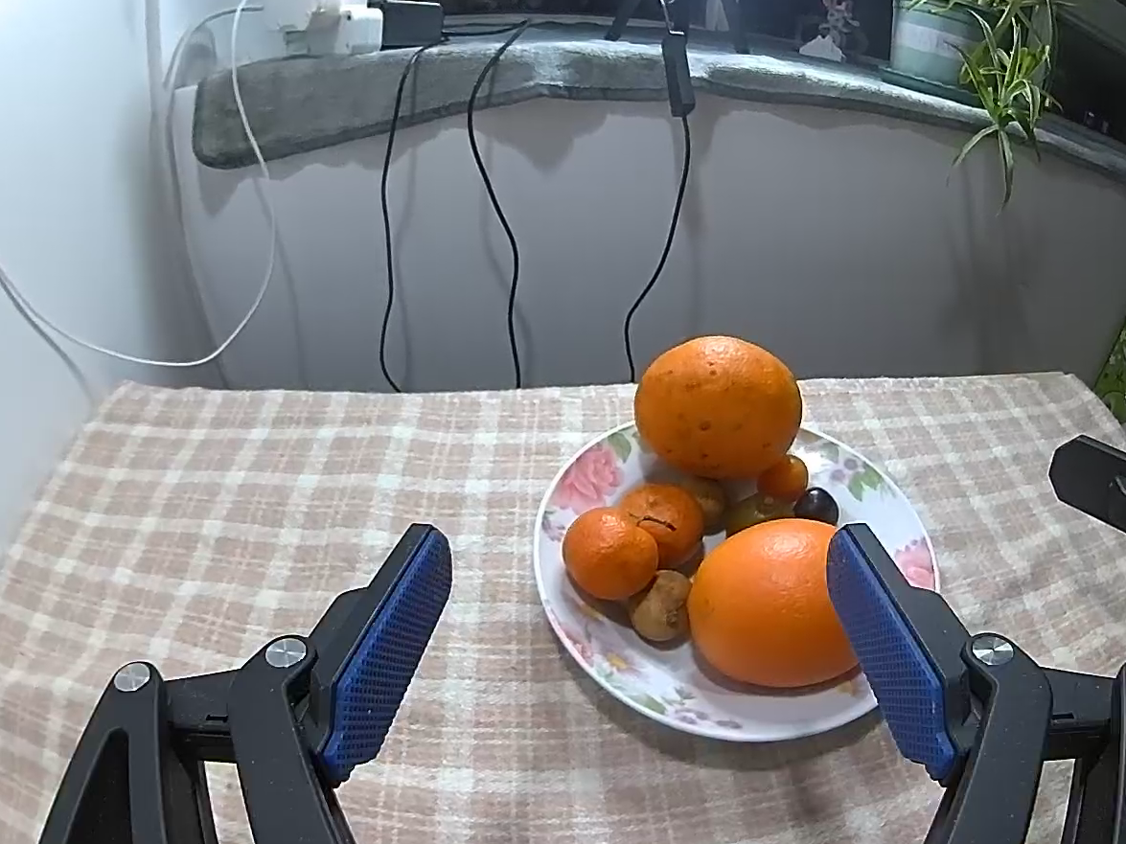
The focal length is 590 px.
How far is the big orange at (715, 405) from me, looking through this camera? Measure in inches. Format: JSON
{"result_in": 9.3}

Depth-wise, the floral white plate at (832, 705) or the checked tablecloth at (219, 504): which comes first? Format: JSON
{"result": "floral white plate"}

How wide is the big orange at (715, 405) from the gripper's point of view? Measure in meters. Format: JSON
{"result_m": 0.071}

